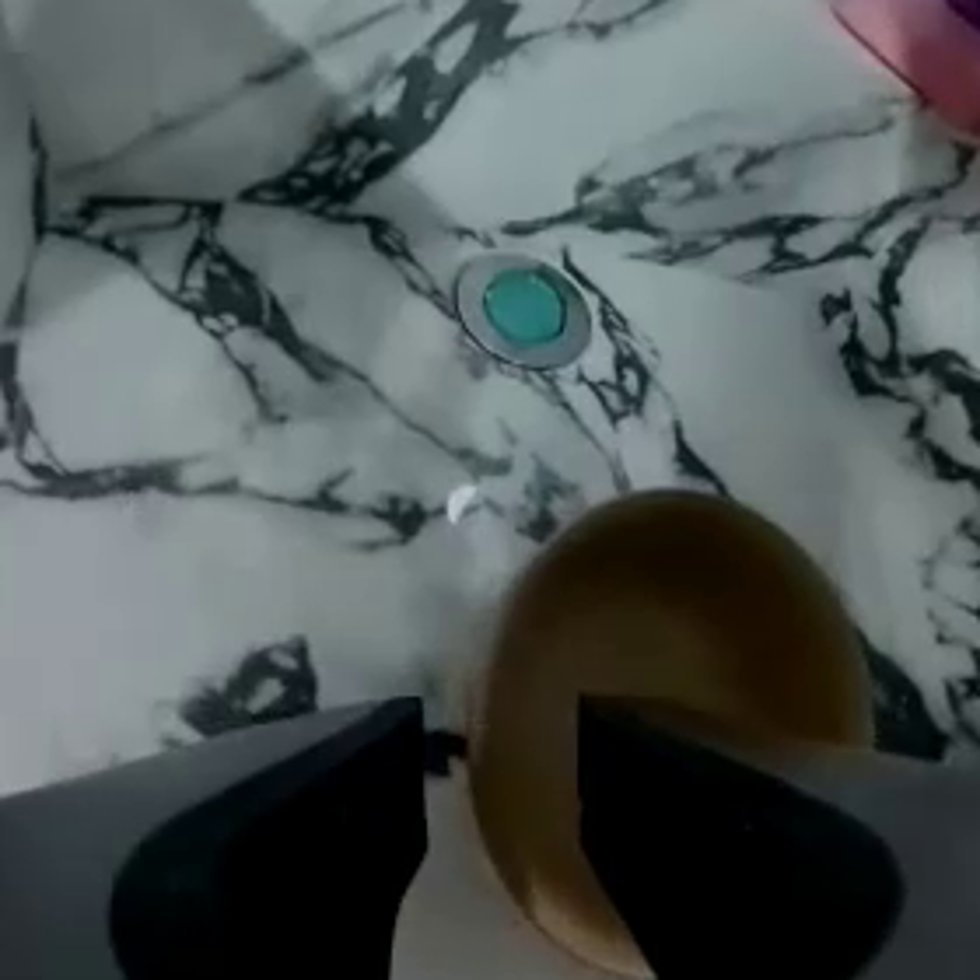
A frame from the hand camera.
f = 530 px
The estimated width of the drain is 5.9cm.
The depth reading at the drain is 20.9cm.
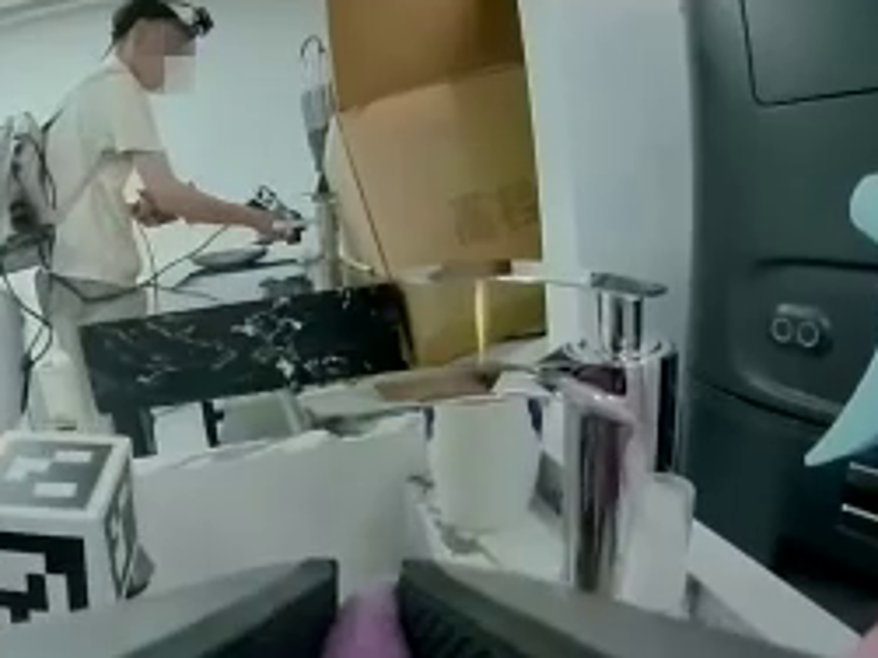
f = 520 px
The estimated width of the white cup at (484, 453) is 6.3cm.
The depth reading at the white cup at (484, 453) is 29.6cm.
